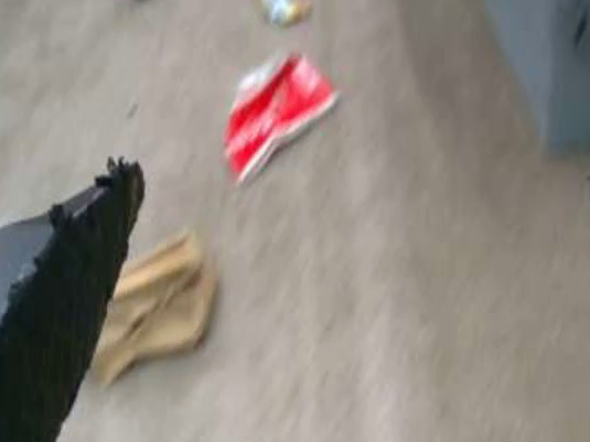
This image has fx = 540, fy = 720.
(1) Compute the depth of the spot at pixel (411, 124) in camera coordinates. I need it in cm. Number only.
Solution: 69.7
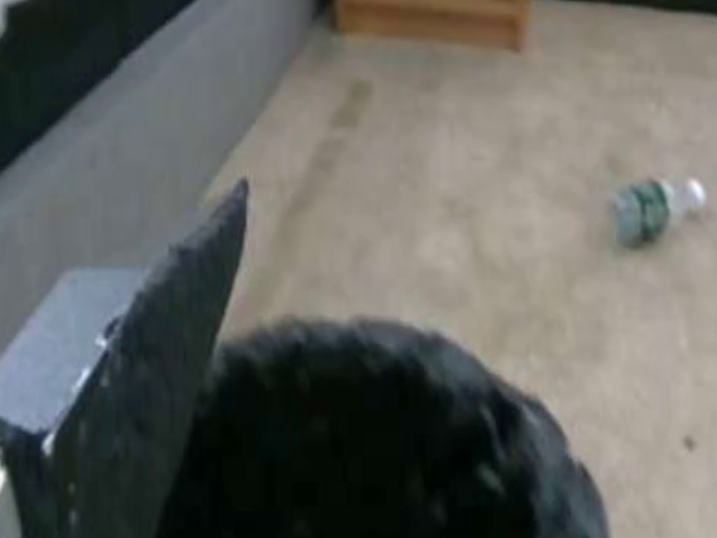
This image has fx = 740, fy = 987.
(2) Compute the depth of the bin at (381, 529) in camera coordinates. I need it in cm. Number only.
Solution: 44.0
